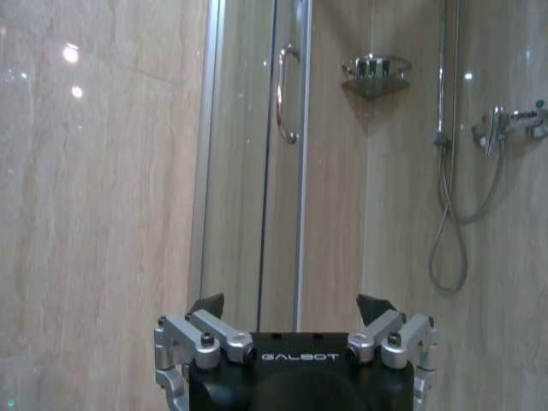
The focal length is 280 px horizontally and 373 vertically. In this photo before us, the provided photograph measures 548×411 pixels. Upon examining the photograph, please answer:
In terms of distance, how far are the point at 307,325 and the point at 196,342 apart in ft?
3.69

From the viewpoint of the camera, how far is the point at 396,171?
51.06 inches

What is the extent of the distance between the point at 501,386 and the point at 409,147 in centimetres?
73.9

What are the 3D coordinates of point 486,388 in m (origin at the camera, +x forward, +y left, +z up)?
(0.947, -0.713, -0.455)

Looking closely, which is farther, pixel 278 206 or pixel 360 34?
pixel 360 34

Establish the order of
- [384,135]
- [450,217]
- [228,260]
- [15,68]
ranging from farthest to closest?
[384,135], [450,217], [228,260], [15,68]

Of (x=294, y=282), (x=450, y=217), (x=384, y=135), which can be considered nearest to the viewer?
(x=294, y=282)

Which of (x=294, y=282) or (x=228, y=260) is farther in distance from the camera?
(x=228, y=260)

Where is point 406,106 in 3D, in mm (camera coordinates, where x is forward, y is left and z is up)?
(1280, -594, 353)

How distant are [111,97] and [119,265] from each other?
0.36 metres

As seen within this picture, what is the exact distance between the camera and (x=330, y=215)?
4.225ft

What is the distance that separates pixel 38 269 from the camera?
27.97 inches

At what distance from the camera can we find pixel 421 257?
116.3cm

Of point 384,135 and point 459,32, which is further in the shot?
point 384,135

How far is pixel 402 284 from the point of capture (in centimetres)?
121.5

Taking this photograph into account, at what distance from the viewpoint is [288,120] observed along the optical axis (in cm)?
59.7

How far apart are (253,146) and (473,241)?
85.1cm

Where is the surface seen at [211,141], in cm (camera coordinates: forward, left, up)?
(93.5, 21.5, 16.9)

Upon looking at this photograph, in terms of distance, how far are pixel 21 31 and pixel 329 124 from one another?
106.0cm

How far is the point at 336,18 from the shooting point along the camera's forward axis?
133.6 centimetres

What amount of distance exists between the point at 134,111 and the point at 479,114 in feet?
3.93

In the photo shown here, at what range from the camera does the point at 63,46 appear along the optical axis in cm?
74.5

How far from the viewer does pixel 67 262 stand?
74.2cm
